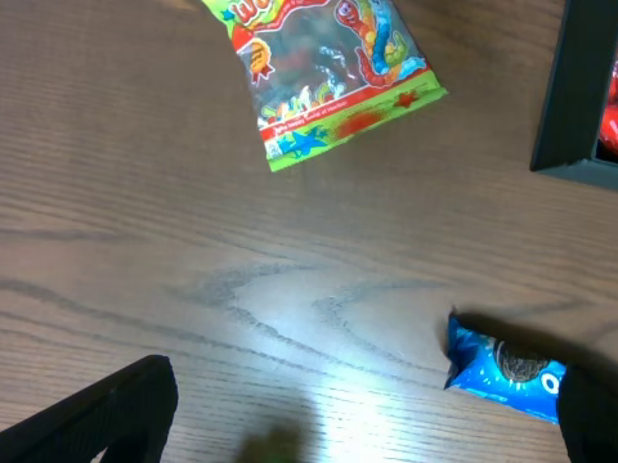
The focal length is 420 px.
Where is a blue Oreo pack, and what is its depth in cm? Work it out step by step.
Location: (507, 374)
Edge pixels: (494, 400), (511, 347)
Size in the image = √((511 − 494)² + (400 − 347)²) = 56 px
Actual size ≈ 4.1 cm
Distance = focal length × actual size ÷ size in the image = 420 × 4.1 ÷ 56 = 30.7 cm
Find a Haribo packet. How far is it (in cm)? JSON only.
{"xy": [339, 71], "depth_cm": 29.5}
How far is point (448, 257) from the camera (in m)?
0.34
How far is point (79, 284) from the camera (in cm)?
32.6
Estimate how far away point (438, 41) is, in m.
0.33
